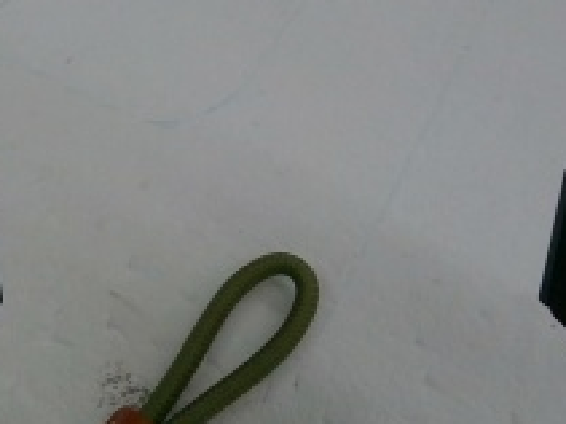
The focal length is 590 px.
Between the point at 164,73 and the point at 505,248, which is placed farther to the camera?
the point at 164,73

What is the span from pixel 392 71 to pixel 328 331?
0.364 ft

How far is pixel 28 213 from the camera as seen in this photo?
20.4cm

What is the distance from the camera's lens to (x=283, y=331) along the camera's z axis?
0.583ft

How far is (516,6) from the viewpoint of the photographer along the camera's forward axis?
0.257 meters

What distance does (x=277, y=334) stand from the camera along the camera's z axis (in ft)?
0.583

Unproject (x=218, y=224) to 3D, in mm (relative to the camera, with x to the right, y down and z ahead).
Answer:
(-23, 4, 203)

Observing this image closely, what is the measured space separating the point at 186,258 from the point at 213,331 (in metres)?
0.029

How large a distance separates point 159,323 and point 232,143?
73 millimetres

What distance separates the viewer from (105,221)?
20.3cm

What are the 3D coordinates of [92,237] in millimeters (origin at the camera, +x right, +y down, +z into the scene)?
(-67, 9, 200)

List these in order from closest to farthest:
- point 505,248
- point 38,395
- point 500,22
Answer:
point 38,395
point 505,248
point 500,22

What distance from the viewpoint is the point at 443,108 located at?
0.230m

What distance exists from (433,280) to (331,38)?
0.111 meters

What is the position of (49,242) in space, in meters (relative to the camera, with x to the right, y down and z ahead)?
(-0.082, 0.011, 0.198)

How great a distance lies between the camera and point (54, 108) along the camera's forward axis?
0.228 metres

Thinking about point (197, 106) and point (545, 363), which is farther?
point (197, 106)

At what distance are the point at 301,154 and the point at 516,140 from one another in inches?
3.05

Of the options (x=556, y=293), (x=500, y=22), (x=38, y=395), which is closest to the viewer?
(x=556, y=293)

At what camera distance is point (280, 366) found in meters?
0.181

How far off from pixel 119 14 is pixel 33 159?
0.084 meters

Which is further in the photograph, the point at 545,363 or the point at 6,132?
the point at 6,132

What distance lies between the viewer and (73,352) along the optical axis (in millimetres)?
180
